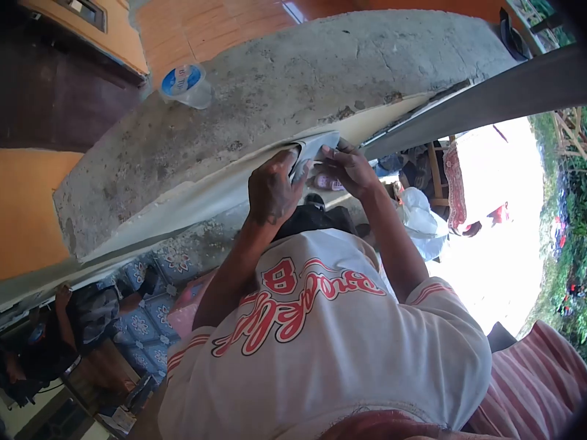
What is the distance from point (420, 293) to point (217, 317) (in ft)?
1.185

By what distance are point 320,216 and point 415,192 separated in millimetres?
807

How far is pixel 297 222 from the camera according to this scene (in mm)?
468

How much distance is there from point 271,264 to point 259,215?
0.372ft

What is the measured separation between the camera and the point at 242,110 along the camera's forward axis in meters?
0.339

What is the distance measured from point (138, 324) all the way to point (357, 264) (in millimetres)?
2298

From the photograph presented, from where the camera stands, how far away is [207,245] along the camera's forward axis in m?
1.526

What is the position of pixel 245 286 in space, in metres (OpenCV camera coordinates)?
(-0.079, 0.112, 0.361)

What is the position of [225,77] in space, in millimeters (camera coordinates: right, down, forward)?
(-117, -256, 332)

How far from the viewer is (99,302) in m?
0.981

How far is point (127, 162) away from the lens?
34.8cm

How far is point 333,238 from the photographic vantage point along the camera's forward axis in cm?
40.8

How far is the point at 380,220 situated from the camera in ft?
1.360

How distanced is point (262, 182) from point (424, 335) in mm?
293

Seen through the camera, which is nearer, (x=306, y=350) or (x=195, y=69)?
(x=306, y=350)

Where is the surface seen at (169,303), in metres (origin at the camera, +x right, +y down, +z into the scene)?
(-1.049, 0.715, 1.618)

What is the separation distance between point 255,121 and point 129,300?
211.3 centimetres

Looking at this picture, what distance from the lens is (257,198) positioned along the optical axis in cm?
34.3

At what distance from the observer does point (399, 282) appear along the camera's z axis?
1.314ft
